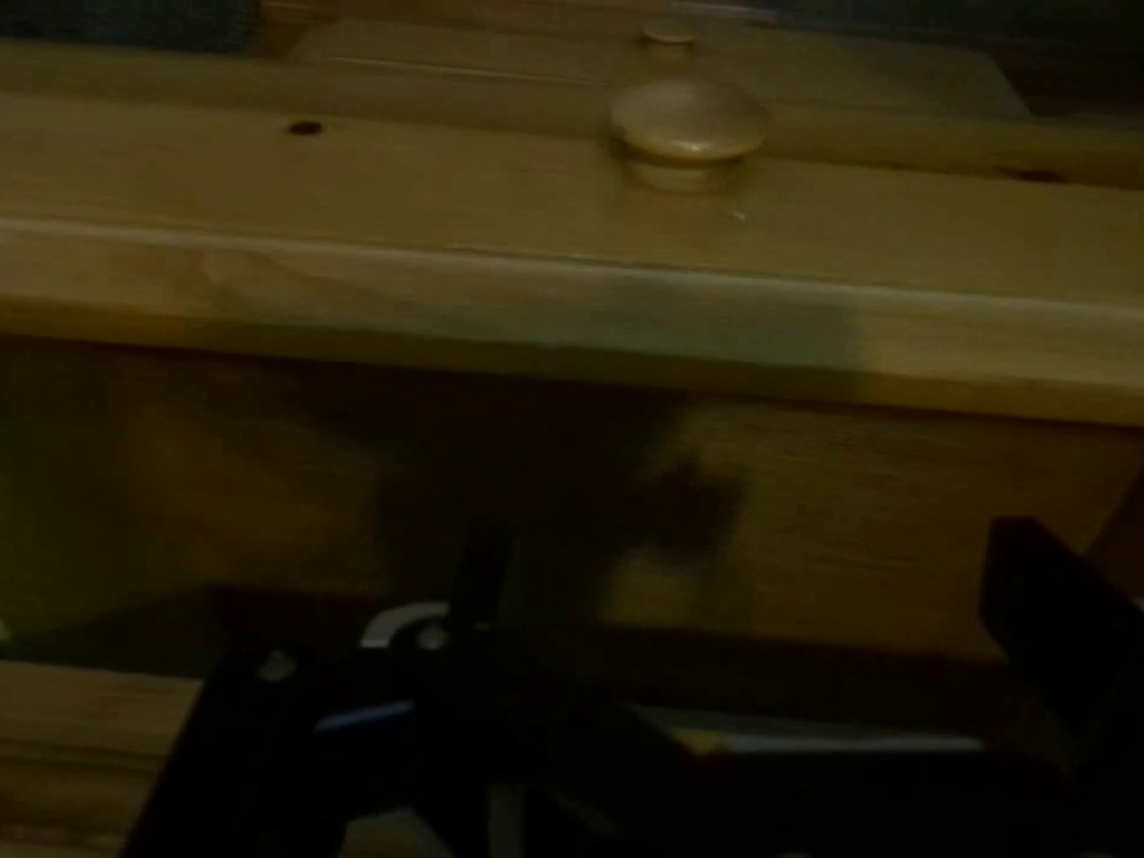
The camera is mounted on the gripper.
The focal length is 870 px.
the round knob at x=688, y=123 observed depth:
24.1 centimeters
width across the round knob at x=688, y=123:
4.1 centimeters
